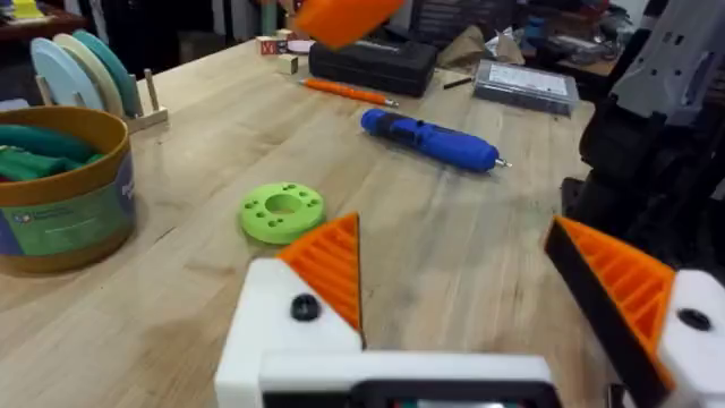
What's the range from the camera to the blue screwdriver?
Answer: 568 mm.
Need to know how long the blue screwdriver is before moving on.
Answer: 217 mm.
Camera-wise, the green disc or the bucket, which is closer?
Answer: The bucket.
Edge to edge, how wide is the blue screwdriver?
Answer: 47 mm.
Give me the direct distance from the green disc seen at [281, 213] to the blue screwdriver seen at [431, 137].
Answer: 244 mm.
